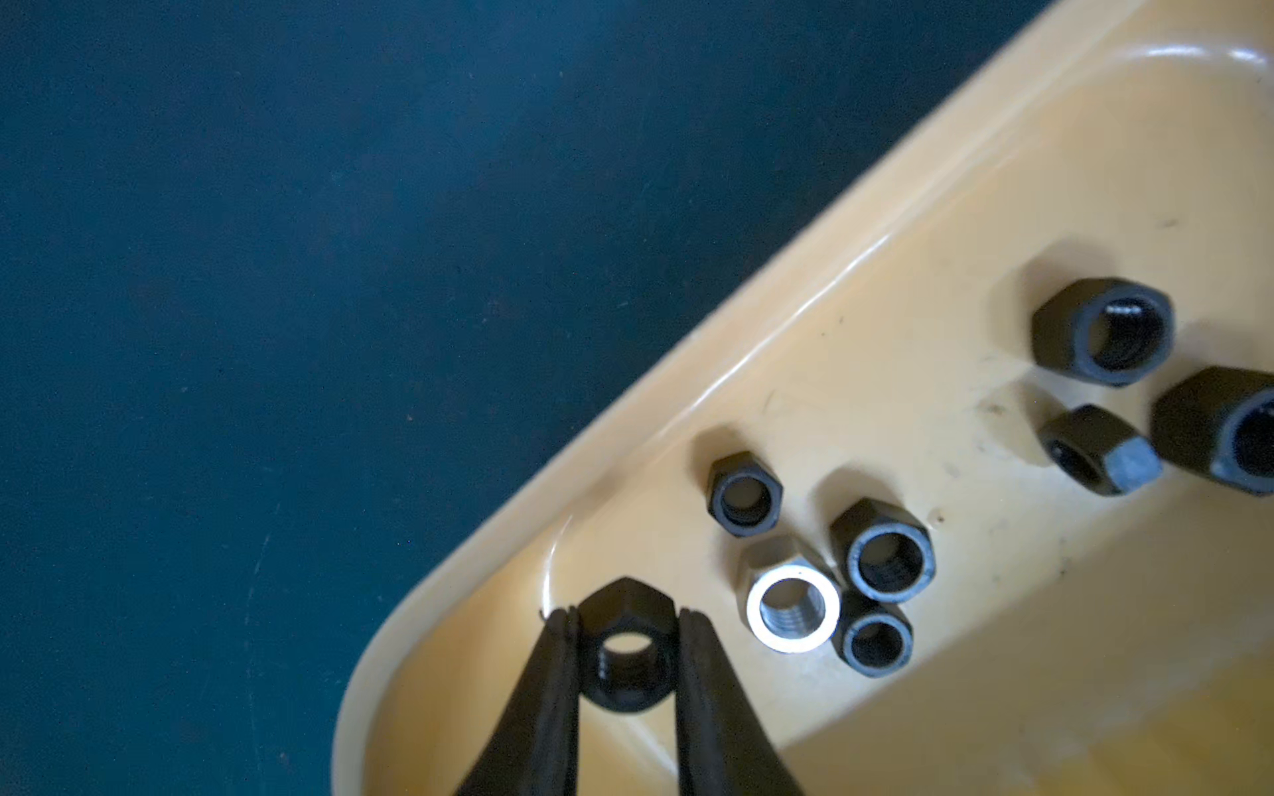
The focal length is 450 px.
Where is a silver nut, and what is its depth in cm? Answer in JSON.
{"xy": [789, 598], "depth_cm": 12.2}
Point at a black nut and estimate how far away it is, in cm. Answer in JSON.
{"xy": [1103, 327], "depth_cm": 10.4}
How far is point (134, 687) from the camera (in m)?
0.158
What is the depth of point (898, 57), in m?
0.104
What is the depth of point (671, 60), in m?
0.109
